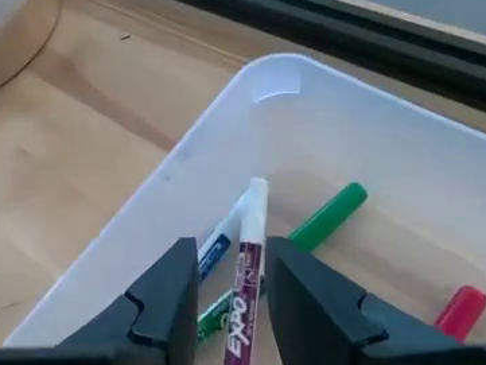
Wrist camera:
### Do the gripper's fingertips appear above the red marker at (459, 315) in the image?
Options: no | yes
yes

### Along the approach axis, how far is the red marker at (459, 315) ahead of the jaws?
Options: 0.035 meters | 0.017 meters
0.035 meters

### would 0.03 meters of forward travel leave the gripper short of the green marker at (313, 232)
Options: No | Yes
Yes

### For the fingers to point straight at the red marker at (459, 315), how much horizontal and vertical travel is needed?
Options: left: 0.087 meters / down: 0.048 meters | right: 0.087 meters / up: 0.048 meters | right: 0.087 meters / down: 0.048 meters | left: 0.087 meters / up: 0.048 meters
right: 0.087 meters / down: 0.048 meters

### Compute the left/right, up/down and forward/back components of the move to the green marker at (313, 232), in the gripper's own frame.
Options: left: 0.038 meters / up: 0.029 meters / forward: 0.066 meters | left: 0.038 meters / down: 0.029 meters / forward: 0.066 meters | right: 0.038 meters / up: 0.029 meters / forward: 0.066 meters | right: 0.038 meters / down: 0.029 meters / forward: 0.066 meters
right: 0.038 meters / down: 0.029 meters / forward: 0.066 meters

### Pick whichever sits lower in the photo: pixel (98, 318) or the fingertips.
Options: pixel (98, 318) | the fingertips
pixel (98, 318)

